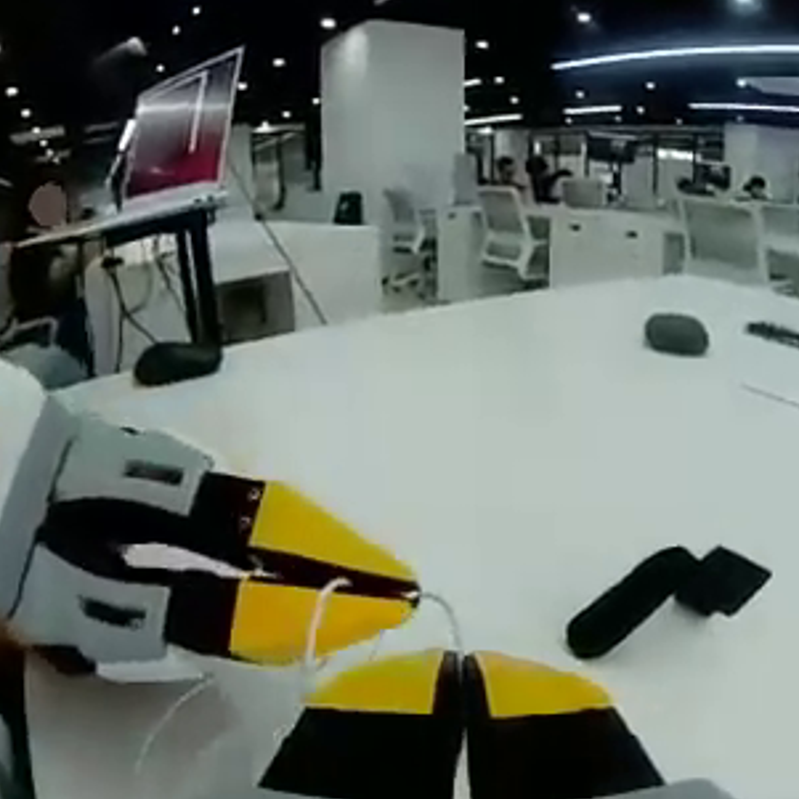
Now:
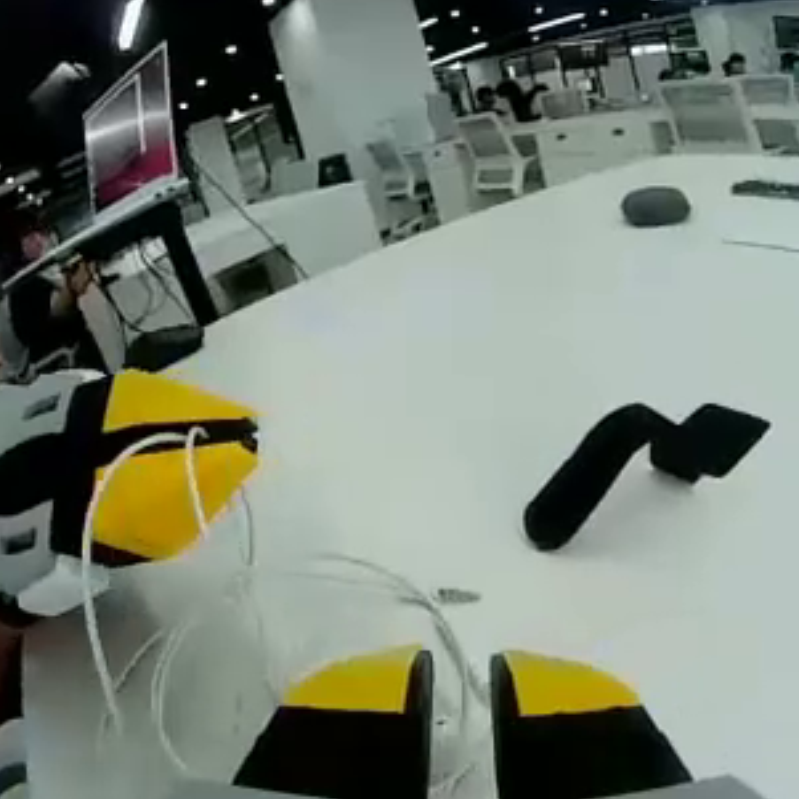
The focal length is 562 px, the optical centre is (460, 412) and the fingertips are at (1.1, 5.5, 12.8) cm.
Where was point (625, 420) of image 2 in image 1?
[665, 563]
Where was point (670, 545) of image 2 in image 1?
[687, 671]
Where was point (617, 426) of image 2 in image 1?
[658, 567]
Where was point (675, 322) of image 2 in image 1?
[692, 461]
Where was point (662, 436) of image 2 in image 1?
[690, 577]
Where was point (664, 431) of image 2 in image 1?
[692, 571]
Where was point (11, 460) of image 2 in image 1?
[102, 510]
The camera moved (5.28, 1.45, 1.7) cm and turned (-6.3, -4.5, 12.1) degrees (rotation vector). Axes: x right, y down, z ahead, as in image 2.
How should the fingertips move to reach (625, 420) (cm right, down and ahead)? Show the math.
Match in image 1: (665, 563)
Lens distortion: too large to triangulate
Depth ≈ 19.1 cm
Right of the camera ≈ 5.8 cm
Down from the camera ≈ 0.3 cm
From the fingertips = (right, down, depth) - fingertips = (5.8, 0.3, 19.1) - (1.1, 5.5, 12.8) = (4.7, -5.2, 6.3) cm
Would the fingertips close on that exact spot? no
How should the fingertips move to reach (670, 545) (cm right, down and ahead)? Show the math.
Match in image 1: (687, 671)
Lens distortion: too large to triangulate
Depth ≈ 18.1 cm
Right of the camera ≈ 7.3 cm
Down from the camera ≈ 4.6 cm
From the fingertips = (right, down, depth) - fingertips = (7.3, 4.6, 18.1) - (1.1, 5.5, 12.8) = (6.2, -0.9, 5.3) cm
Would the fingertips close on that exact spot? no
